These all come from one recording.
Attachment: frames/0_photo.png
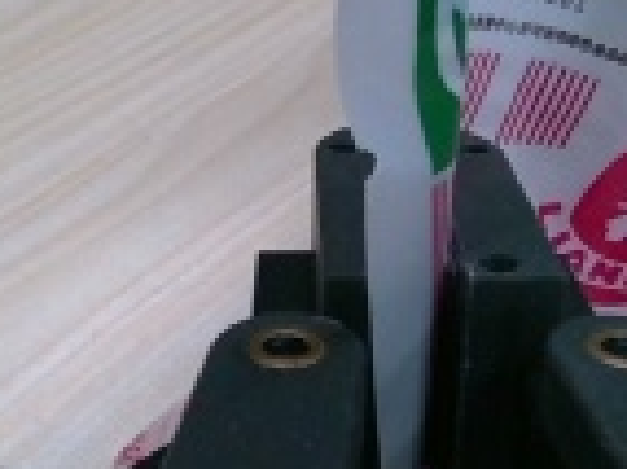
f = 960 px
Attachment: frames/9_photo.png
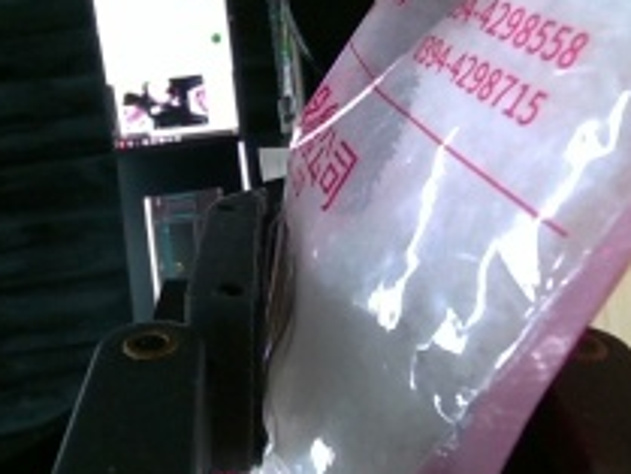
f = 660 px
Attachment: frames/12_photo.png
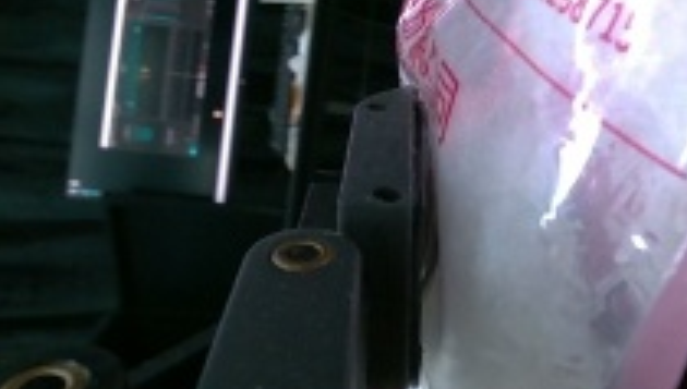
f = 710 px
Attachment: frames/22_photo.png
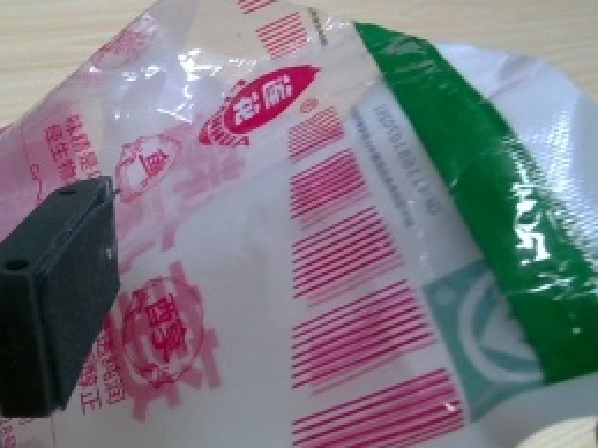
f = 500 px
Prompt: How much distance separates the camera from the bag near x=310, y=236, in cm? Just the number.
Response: 9.4

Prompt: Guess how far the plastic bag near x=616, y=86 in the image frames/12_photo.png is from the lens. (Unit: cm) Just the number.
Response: 6.7

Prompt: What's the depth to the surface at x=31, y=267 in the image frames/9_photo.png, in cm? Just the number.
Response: 240.1

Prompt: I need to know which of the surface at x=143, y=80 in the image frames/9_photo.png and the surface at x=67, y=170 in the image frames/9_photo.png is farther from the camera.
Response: surface at x=67, y=170 in the image frames/9_photo.png

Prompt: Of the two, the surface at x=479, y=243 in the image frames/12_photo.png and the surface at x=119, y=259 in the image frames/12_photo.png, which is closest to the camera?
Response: surface at x=479, y=243 in the image frames/12_photo.png

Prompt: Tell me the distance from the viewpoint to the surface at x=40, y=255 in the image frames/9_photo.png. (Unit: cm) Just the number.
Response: 239.5

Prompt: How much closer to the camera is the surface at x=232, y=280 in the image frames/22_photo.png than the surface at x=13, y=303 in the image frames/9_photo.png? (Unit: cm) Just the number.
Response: 231.9

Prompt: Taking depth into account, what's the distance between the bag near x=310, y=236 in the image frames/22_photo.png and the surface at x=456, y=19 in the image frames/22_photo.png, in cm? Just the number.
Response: 38.5

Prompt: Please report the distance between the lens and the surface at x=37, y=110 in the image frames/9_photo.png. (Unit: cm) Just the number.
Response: 234.9

